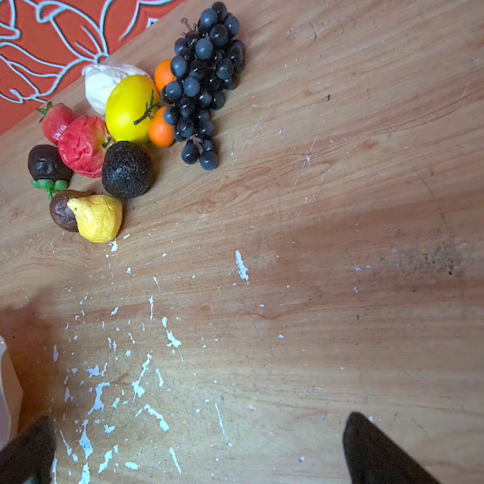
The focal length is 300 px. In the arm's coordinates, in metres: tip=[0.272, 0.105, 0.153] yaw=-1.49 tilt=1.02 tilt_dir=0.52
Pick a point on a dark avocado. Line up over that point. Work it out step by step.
Dark avocado: at (128, 165)
Spot straight below the gripper: (315, 409)
Offset right in the image: about -0.145 m
Offset up in the image: about 0.219 m
Image right, in the arm's axes = (cos(yaw), sin(yaw)) = (cos(-1.49), sin(-1.49)) = (0.081, -0.997)
Image up, in the arm's axes = (-sin(yaw), cos(yaw)) = (0.997, 0.081)
Move = offset right * image right + offset up * image up = -0.145 * (0.081, -0.997) + 0.219 * (0.997, 0.081) = (0.207, 0.162) m
Goal = tip + move = (0.272, 0.105) + (0.207, 0.162) = (0.479, 0.267) m
Distance to move = sqrt(0.207^2 + 0.162^2) = 0.263 m
Already lined up (within 0.02 m)? 0.263 >= 0.02, so no
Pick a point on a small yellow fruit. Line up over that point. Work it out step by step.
Small yellow fruit: at (96, 210)
Spot straight below the gripper: (315, 409)
Offset right in the image: about -0.197 m
Offset up in the image: about 0.190 m
Image right, in the arm's axes = (cos(yaw), sin(yaw)) = (cos(-1.49), sin(-1.49)) = (0.081, -0.997)
Image up, in the arm's axes = (-sin(yaw), cos(yaw)) = (0.997, 0.081)
Move = offset right * image right + offset up * image up = -0.197 * (0.081, -0.997) + 0.190 * (0.997, 0.081) = (0.173, 0.212) m
Goal = tip + move = (0.272, 0.105) + (0.173, 0.212) = (0.445, 0.317) m
Distance to move = sqrt(0.173^2 + 0.212^2) = 0.274 m
Already lined up (within 0.02 m)? 0.274 >= 0.02, so no
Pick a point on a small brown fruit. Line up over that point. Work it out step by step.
Small brown fruit: at (63, 223)
Spot straight below the gripper: (315, 409)
Offset right in the image: about -0.270 m
Offset up in the image: about 0.199 m
Image right, in the arm's axes = (cos(yaw), sin(yaw)) = (cos(-1.49), sin(-1.49)) = (0.081, -0.997)
Image up, in the arm's axes = (-sin(yaw), cos(yaw)) = (0.997, 0.081)
Move = offset right * image right + offset up * image up = -0.270 * (0.081, -0.997) + 0.199 * (0.997, 0.081) = (0.177, 0.285) m
Goal = tip + move = (0.272, 0.105) + (0.177, 0.285) = (0.449, 0.390) m
Distance to move = sqrt(0.177^2 + 0.285^2) = 0.335 m
Already lined up (within 0.02 m)? 0.335 >= 0.02, so no
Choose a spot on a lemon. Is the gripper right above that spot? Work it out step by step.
Lemon: at (134, 93)
Spot straight below the gripper: (315, 409)
Offset right in the image: about -0.140 m
Offset up in the image: about 0.311 m
Image right, in the arm's axes = (cos(yaw), sin(yaw)) = (cos(-1.49), sin(-1.49)) = (0.081, -0.997)
Image up, in the arm's axes = (-sin(yaw), cos(yaw)) = (0.997, 0.081)
Move = offset right * image right + offset up * image up = -0.140 * (0.081, -0.997) + 0.311 * (0.997, 0.081) = (0.299, 0.165) m
Goal = tip + move = (0.272, 0.105) + (0.299, 0.165) = (0.571, 0.270) m
Distance to move = sqrt(0.299^2 + 0.165^2) = 0.342 m
Lined up (within 0.02 m)? 0.342 >= 0.02, so no
